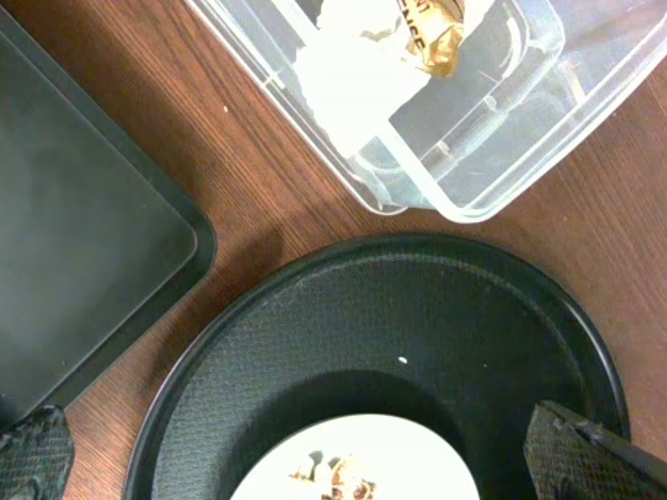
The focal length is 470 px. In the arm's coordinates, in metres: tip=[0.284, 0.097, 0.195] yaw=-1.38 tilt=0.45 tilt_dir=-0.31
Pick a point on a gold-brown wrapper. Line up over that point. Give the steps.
Gold-brown wrapper: pixel (439, 41)
Spot straight below the gripper: (228, 299)
Offset right in the picture ≈ 0.116 m
Offset up in the picture ≈ 0.150 m
Picture right, in the arm's axes = (cos(yaw), sin(yaw)) = (cos(-1.38), sin(-1.38)) = (0.190, -0.982)
Picture up, in the arm's axes = (-sin(yaw), cos(yaw)) = (0.982, 0.190)
Move = offset right * picture right + offset up * picture up = 0.116 * (0.190, -0.982) + 0.150 * (0.982, 0.190) = (0.169, -0.085) m
Goal = tip + move = (0.284, 0.097) + (0.169, -0.085) = (0.453, 0.012) m
Length of the move = sqrt(0.169^2 + (-0.085)^2) = 0.189 m
Lined up already (within 0.02 m)? 0.189 >= 0.02, so no
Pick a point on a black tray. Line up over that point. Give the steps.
Black tray: pixel (413, 327)
Spot straight below the gripper: (228, 299)
Offset right in the picture ≈ 0.127 m
Offset up in the picture ≈ -0.023 m
Picture right, in the arm's axes = (cos(yaw), sin(yaw)) = (cos(-1.38), sin(-1.38)) = (0.190, -0.982)
Picture up, in the arm's axes = (-sin(yaw), cos(yaw)) = (0.982, 0.190)
Move = offset right * picture right + offset up * picture up = 0.127 * (0.190, -0.982) + (-0.023) * (0.982, 0.190) = (0.002, -0.129) m
Goal = tip + move = (0.284, 0.097) + (0.002, -0.129) = (0.286, -0.032) m
Length of the move = sqrt(0.002^2 + (-0.129)^2) = 0.129 m
Lined up already (within 0.02 m)? 0.129 >= 0.02, so no
